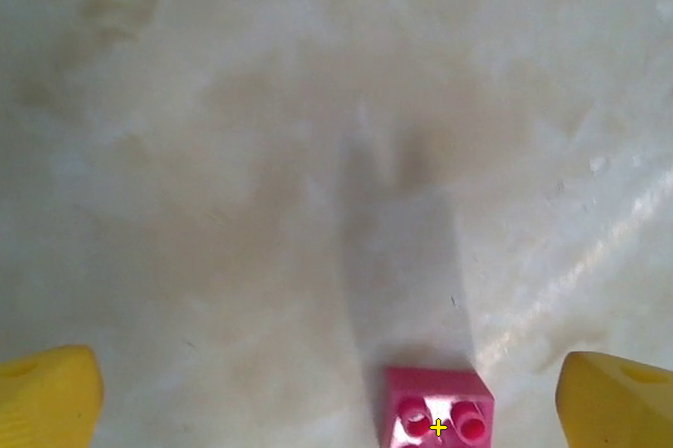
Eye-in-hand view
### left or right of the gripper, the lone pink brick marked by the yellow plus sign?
right

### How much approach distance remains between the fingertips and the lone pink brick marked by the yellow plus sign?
3.5 cm

